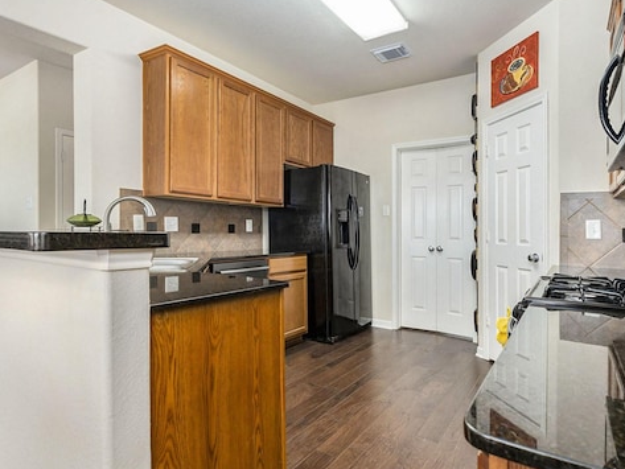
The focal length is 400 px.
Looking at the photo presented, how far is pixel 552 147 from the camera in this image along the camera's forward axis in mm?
2658

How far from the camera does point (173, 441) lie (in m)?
1.11

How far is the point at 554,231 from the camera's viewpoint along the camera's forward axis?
2619mm

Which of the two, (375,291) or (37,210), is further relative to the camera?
(375,291)

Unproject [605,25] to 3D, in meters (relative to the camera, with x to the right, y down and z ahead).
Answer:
(1.84, -1.31, 2.49)

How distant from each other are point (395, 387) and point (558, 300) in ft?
5.70

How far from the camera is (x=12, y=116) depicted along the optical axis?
3.94 metres

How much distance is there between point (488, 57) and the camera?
3360mm

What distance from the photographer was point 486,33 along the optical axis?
3.15 metres

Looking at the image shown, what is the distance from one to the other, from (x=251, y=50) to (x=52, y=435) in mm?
3164

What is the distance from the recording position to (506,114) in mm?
3076

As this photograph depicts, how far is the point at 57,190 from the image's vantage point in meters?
3.76

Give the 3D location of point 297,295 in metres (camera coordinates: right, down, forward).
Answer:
(-0.14, 0.58, 3.82)

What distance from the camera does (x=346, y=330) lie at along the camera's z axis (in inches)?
158

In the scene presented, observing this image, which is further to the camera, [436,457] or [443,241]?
[443,241]

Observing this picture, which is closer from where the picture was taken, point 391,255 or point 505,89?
point 505,89

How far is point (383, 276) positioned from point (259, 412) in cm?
318

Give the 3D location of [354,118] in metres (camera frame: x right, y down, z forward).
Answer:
(0.49, -1.34, 4.62)

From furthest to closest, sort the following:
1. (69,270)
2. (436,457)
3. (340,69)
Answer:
1. (340,69)
2. (436,457)
3. (69,270)

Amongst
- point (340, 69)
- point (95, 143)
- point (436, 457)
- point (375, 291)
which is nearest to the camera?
point (436, 457)

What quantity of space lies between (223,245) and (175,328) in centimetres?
272

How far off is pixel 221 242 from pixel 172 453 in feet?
9.05

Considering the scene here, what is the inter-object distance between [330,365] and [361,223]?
63.4 inches
